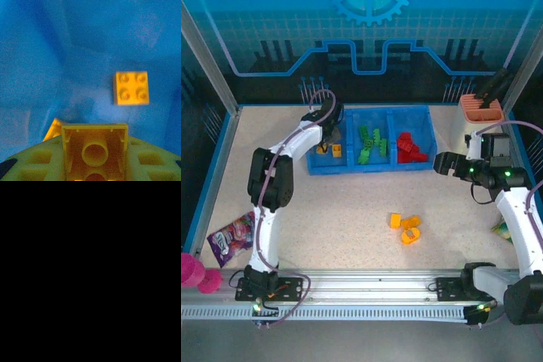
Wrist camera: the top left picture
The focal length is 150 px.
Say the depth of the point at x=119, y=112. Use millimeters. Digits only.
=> 155
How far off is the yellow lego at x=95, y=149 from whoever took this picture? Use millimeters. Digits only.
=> 82
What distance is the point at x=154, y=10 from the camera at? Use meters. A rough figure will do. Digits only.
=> 0.08
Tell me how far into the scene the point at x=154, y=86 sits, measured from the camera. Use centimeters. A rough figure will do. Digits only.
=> 16
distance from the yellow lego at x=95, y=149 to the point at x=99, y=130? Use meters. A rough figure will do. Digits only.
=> 0.01
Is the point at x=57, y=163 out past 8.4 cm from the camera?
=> no
